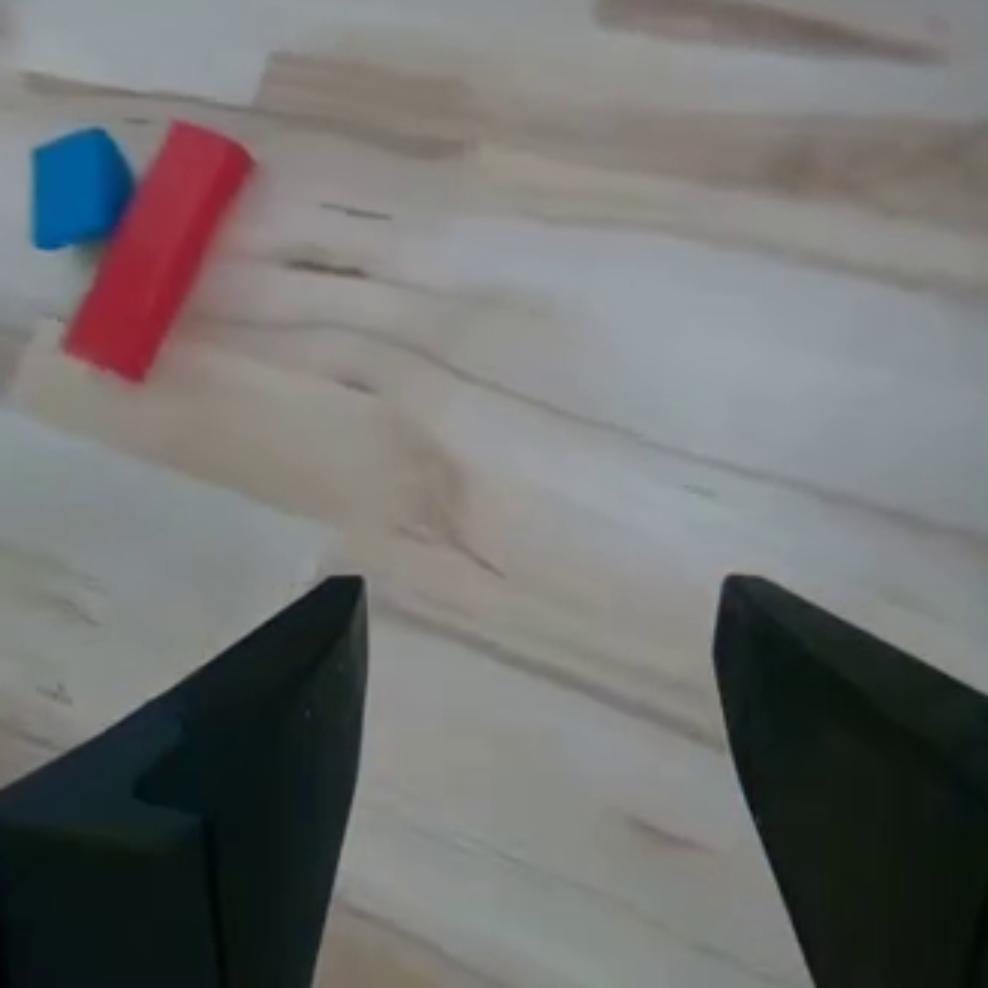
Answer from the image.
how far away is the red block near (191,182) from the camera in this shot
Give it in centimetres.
33.4 centimetres
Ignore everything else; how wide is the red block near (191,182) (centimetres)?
3.2 centimetres
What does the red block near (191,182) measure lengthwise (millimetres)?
89 millimetres
